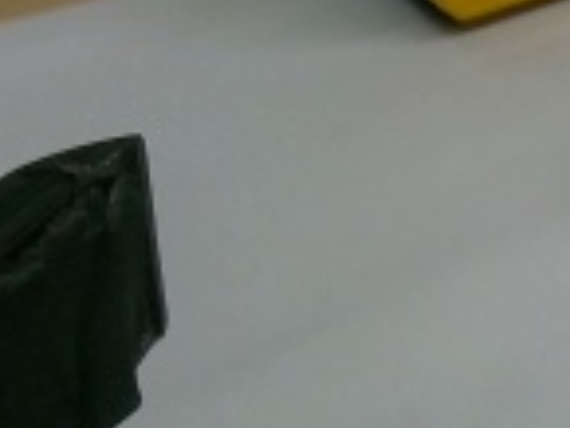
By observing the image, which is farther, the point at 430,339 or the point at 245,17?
the point at 245,17

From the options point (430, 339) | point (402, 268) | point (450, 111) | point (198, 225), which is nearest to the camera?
point (430, 339)

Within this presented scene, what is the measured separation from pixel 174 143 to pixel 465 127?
0.348ft

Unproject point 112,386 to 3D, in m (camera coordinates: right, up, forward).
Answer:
(-0.015, -0.016, 0.085)

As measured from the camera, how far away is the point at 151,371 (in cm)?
25.0

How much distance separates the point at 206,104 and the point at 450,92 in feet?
0.311

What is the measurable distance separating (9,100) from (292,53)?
11.2 centimetres

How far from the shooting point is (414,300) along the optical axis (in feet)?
0.816

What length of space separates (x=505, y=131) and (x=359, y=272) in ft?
0.268

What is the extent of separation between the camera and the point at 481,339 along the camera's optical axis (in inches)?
9.19

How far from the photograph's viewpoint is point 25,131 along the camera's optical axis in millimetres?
351

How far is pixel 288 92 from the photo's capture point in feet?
1.117

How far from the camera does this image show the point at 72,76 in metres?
0.378

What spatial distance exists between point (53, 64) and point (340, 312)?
199mm

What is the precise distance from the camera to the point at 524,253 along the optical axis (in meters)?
0.254

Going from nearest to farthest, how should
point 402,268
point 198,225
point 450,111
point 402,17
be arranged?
point 402,268
point 198,225
point 450,111
point 402,17

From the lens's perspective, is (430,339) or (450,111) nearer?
(430,339)

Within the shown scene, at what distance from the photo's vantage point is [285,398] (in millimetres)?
234

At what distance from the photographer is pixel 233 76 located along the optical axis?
1.171 feet

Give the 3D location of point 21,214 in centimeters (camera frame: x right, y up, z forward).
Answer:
(-2.1, 0.0, 7.9)

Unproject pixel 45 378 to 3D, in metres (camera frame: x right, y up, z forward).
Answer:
(-0.018, -0.013, 0.077)

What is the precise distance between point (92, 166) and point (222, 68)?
282 millimetres

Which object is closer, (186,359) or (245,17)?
(186,359)
